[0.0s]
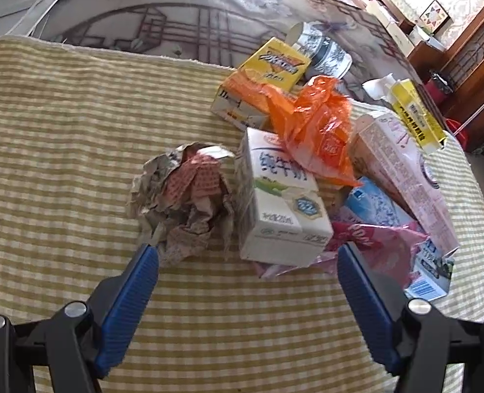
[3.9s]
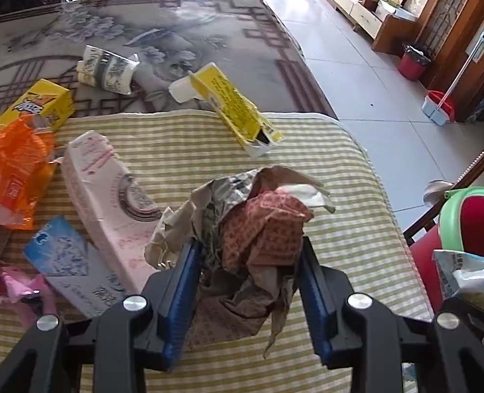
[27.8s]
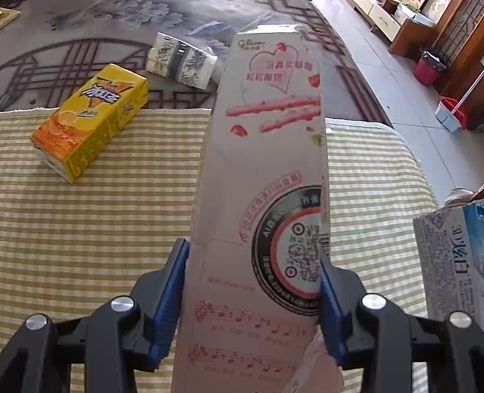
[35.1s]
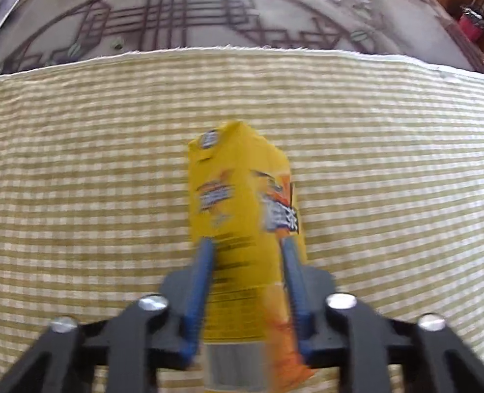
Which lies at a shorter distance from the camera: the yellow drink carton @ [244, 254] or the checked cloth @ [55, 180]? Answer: The yellow drink carton
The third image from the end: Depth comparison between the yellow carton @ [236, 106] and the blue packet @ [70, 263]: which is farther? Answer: The yellow carton
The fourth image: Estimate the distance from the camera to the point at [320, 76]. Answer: About 25.1 cm
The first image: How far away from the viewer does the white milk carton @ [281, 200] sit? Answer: About 19.2 cm
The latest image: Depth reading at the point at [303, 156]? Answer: About 21.6 cm
